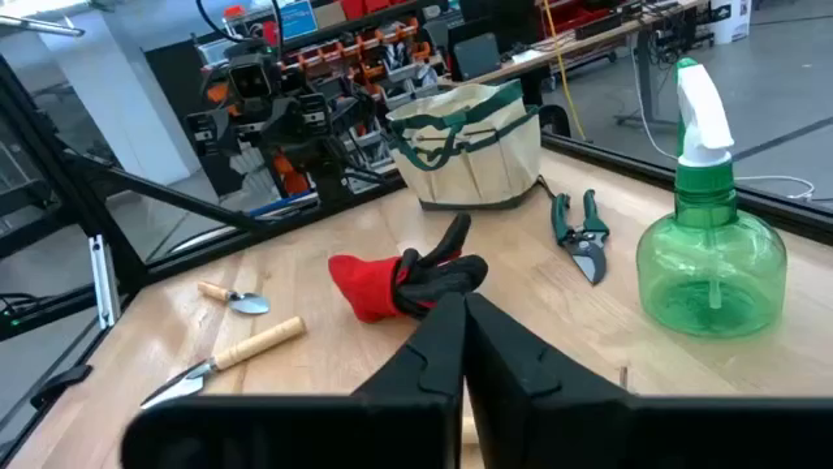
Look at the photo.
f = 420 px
With +z pointing forward from the camera, does the green spray bottle at [710, 252] have the lesser z coordinate compared with the light wooden tool handle at [290, 327]?
yes
Does nudging the light wooden tool handle at [290, 327] toward the left edge of the picture mean closing in on the green spray bottle at [710, 252] sideways?
no
The green spray bottle at [710, 252] would fall on which page of a book spread, left or right, if the image is printed as-is?
right
If the true camera distance of the light wooden tool handle at [290, 327] were mistakenly recorded as the distance of the green spray bottle at [710, 252], would the recorded value for the green spray bottle at [710, 252] be too low or too high?
too high
If this photo were rotated 360 degrees, which side would the light wooden tool handle at [290, 327] be on, left or right?
left
